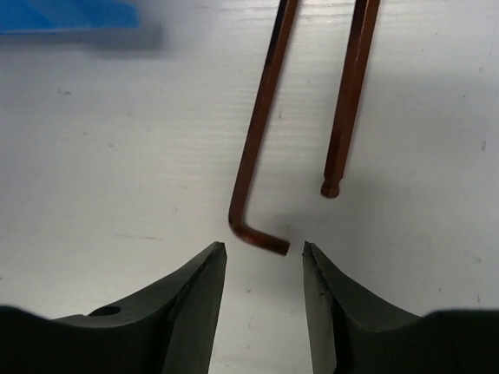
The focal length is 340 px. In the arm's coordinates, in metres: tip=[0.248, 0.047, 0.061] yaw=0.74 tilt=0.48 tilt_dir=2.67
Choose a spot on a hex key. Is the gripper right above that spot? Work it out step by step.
Hex key: at (255, 238)
Where the gripper would land: (283, 204)
Offset right in the picture: about -0.016 m
Offset up in the picture: about -0.022 m
Picture right, in the arm's axes = (cos(yaw), sin(yaw)) = (cos(0.74), sin(0.74)) = (0.738, 0.674)
Picture up, in the arm's axes = (-sin(yaw), cos(yaw)) = (-0.674, 0.738)
Move = offset right * picture right + offset up * picture up = -0.016 * (0.738, 0.674) + (-0.022) * (-0.674, 0.738) = (0.003, -0.027) m
Target = tip + move = (0.248, 0.047) + (0.003, -0.027) = (0.251, 0.020) m
Distance to move = sqrt(0.003^2 + (-0.027)^2) = 0.027 m
Lined up (within 0.02 m)? 0.027 >= 0.02, so no
